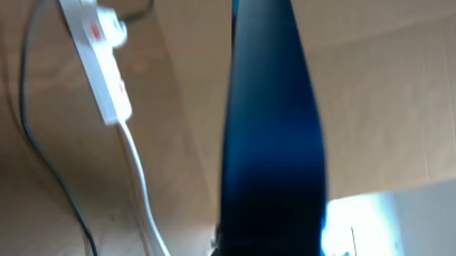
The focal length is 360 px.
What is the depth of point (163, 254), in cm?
61.5
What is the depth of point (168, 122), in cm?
80.3
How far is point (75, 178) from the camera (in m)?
0.423
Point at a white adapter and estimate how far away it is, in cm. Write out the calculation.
Location: (97, 29)
Edge pixels: (77, 51), (126, 32)
Size in the image = √((126 − 77)² + (51 − 32)²) = 53 px
Actual size ≈ 7.0 cm
Distance = focal length × actual size ÷ size in the image = 360 × 7.0 ÷ 53 = 47.5 cm
